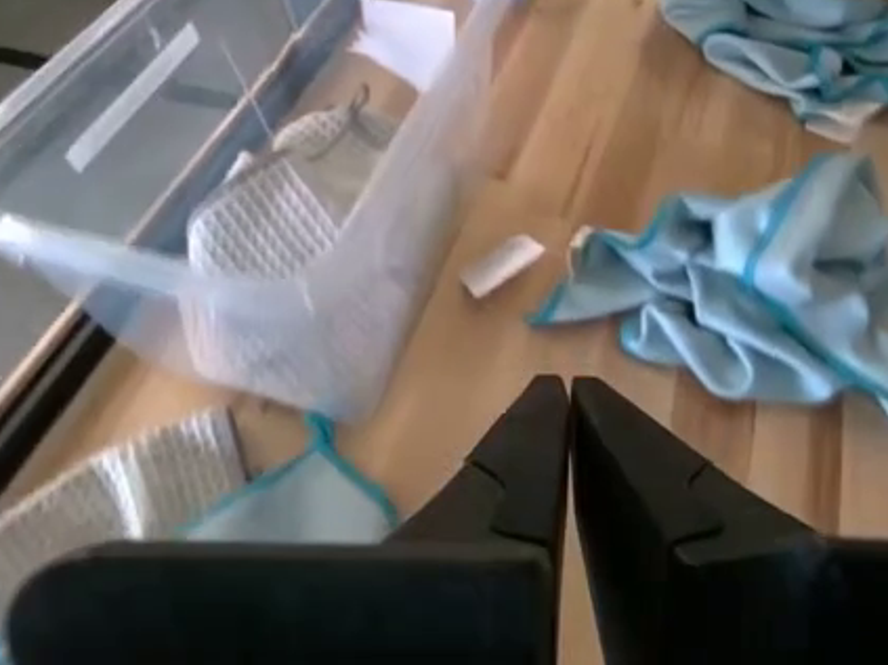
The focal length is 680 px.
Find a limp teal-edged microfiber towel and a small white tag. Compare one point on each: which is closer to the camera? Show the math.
Limp teal-edged microfiber towel: at (754, 290), depth ≈ 35.9 cm
Small white tag: at (490, 273), depth ≈ 40.7 cm
Compare the depths: 35.9 < 40.7
Closer to the camera: limp teal-edged microfiber towel
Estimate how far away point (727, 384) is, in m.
0.357
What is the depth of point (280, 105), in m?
0.461
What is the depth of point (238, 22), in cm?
41.2
